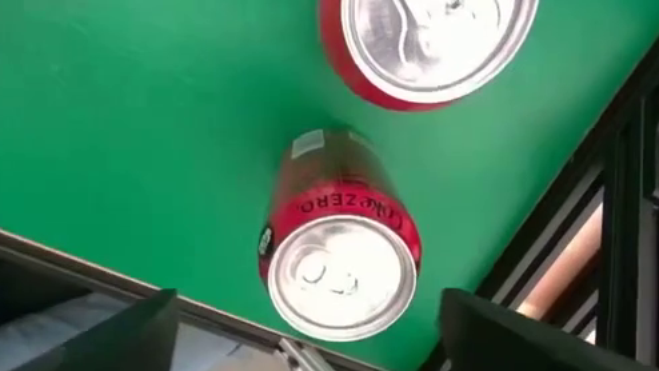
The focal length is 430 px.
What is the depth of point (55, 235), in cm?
30.8
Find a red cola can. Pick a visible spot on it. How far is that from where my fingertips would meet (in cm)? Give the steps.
Where the fingertips would meet: at (318, 309), depth ≈ 10.9 cm
Red cola can: at (340, 246), depth ≈ 15.8 cm
Forward = object depth - fingertip depth = 15.8 - 10.9 = 4.9 cm
Right of the fingertips ≈ 1.3 cm
Down from the fingertips ≈ -1.5 cm
Distance = √(forward² + right² + down²) = √(4.9² + 1.3² + (-1.5)²) = 5.3 cm
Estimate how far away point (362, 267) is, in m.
0.16
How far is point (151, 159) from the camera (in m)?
0.28
